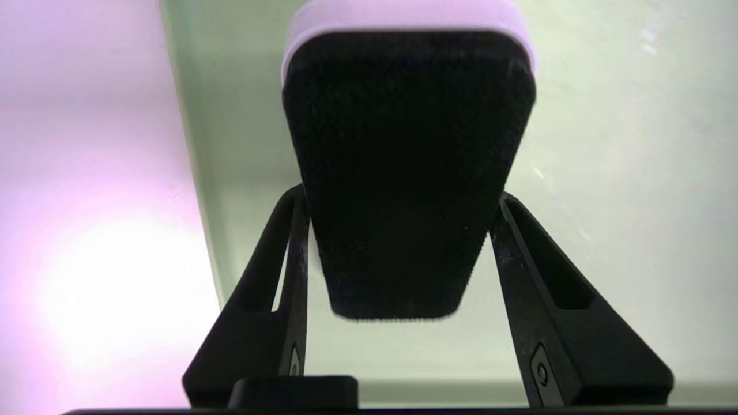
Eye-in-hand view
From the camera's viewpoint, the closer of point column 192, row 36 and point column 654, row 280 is point column 192, row 36.
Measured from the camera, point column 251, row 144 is 0.167 meters away.
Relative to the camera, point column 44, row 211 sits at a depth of 0.182 meters.
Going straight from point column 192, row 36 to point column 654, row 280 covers 0.241 meters.
